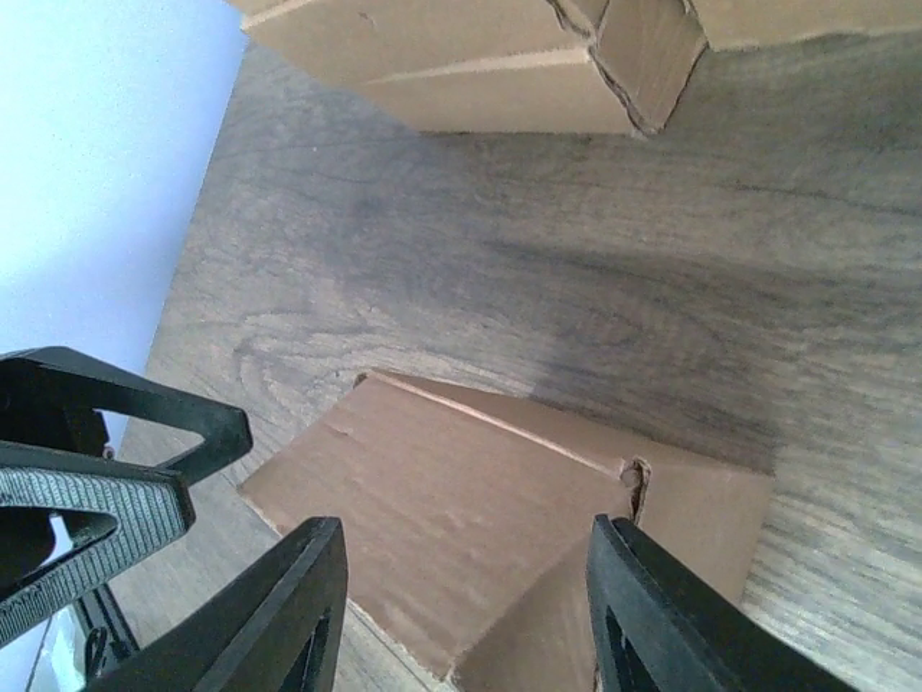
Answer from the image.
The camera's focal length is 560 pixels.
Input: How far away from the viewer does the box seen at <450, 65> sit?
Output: 0.27 meters
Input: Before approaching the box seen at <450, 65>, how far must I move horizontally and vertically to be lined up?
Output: left 0.01 meters / up 0.08 meters
